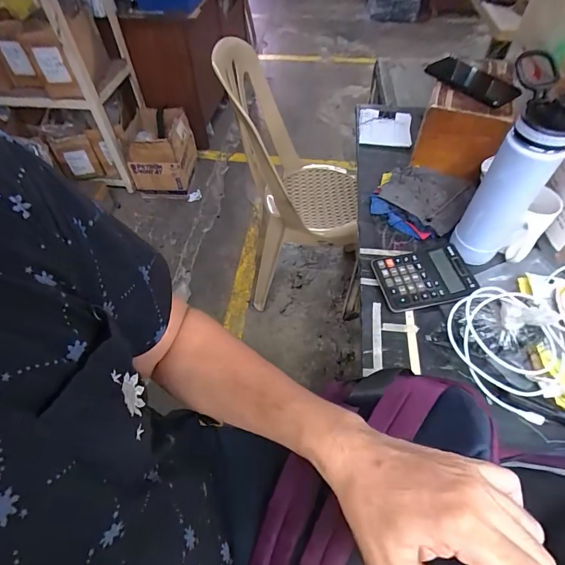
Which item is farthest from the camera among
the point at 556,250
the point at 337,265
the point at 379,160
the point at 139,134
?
the point at 139,134

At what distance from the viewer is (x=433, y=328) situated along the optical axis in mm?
533

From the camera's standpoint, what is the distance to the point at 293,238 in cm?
116.8

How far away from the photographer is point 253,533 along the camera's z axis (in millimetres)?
438

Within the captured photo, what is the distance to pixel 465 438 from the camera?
12.25 inches

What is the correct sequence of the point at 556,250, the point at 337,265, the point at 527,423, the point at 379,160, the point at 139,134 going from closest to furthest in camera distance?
the point at 527,423 → the point at 556,250 → the point at 379,160 → the point at 337,265 → the point at 139,134

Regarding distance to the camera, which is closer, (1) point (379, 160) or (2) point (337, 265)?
(1) point (379, 160)

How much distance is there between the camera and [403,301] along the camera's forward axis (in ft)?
1.834

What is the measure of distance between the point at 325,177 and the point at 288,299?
19.98 inches

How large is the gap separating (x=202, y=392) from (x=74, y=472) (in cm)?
15.0

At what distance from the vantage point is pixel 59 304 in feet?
0.712

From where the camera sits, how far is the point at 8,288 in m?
0.191

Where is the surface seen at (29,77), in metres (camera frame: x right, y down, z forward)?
(-1.101, -0.892, 1.581)

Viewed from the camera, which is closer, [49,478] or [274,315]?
[49,478]

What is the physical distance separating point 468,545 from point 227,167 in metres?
2.076

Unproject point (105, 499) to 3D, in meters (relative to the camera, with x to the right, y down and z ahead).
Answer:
(-0.109, 0.134, 0.223)

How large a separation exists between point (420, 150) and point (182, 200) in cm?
148.8

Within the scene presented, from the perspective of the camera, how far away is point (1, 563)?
0.557ft

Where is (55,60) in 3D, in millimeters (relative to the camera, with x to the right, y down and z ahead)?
(-940, -917, 1504)

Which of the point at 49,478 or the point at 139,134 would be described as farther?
the point at 139,134

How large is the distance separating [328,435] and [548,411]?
0.350 metres

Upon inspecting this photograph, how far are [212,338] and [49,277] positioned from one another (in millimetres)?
184

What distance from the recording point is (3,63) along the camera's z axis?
158.4cm
